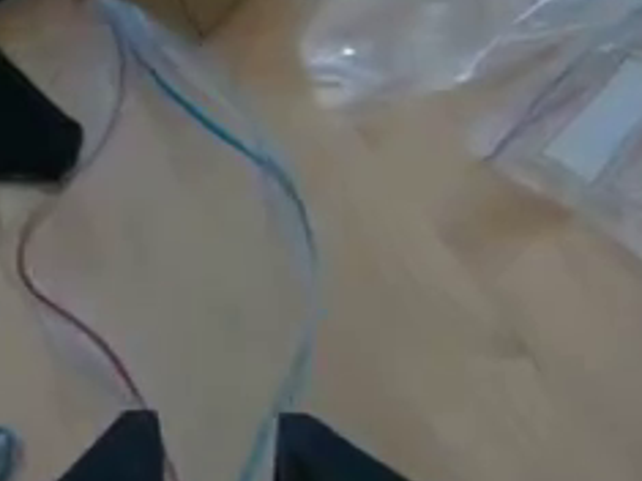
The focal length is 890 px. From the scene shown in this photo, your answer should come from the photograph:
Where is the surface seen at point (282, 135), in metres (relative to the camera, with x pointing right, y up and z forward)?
(-0.019, 0.048, 0.418)

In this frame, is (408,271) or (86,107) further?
(86,107)

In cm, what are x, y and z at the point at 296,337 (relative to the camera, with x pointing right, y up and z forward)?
(-1.1, -3.8, 35.4)

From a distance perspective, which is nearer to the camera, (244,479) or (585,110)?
(244,479)

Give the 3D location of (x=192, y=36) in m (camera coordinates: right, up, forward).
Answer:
(-0.068, 0.107, 0.471)

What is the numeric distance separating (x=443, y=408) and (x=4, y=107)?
0.205 m

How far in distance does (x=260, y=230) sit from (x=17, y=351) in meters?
0.123

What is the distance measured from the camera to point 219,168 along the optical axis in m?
0.418

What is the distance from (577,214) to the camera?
35.3 centimetres

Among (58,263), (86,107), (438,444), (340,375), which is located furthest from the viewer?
(86,107)

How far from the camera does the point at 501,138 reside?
0.379m

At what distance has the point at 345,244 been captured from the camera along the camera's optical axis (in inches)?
14.73

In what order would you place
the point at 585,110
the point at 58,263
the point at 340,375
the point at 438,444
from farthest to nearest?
the point at 58,263, the point at 585,110, the point at 340,375, the point at 438,444

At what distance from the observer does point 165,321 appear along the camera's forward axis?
1.228ft

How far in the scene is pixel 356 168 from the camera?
39.6cm

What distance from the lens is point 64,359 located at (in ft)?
1.235

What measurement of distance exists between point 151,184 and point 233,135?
45mm

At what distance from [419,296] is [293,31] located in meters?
0.171

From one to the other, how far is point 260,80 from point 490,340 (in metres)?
0.181

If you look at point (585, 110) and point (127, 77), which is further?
point (127, 77)

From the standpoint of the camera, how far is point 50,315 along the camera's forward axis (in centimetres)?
39.3

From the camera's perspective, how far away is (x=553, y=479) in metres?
0.300

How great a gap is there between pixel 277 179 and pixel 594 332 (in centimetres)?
14.7
